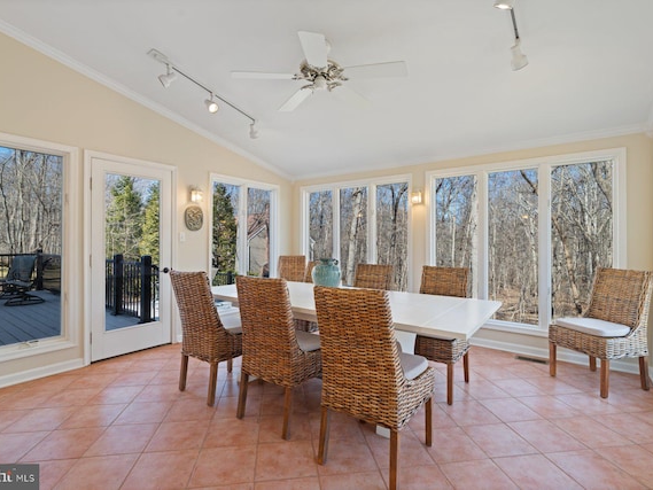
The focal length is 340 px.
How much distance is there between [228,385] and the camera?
9.70ft

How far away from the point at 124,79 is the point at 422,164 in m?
3.51

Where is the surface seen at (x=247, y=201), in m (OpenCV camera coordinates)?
(-1.18, -0.65, 5.08)

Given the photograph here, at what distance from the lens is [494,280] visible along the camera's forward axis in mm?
3992

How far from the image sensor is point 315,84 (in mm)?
2508

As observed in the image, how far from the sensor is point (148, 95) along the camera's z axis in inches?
149

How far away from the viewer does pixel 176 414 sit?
2.45 metres

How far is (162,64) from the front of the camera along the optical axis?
3.22 metres

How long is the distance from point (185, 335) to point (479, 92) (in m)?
3.22

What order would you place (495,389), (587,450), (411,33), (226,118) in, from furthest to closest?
1. (226,118)
2. (495,389)
3. (411,33)
4. (587,450)

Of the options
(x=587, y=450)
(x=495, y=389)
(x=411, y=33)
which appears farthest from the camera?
(x=495, y=389)

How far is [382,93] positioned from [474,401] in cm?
274

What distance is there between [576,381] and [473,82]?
108 inches

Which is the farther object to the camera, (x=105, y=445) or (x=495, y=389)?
(x=495, y=389)

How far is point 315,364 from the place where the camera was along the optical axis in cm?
229

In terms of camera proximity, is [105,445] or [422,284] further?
[422,284]

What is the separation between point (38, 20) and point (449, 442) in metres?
4.44

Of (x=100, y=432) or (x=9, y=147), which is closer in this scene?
(x=100, y=432)

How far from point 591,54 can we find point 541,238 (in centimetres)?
183

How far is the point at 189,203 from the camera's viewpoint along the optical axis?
14.1ft

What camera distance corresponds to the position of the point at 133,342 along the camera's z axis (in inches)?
149

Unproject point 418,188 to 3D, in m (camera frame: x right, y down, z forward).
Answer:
(1.20, -0.73, 4.43)

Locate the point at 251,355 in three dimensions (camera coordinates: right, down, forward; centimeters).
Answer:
(-51, 75, 233)
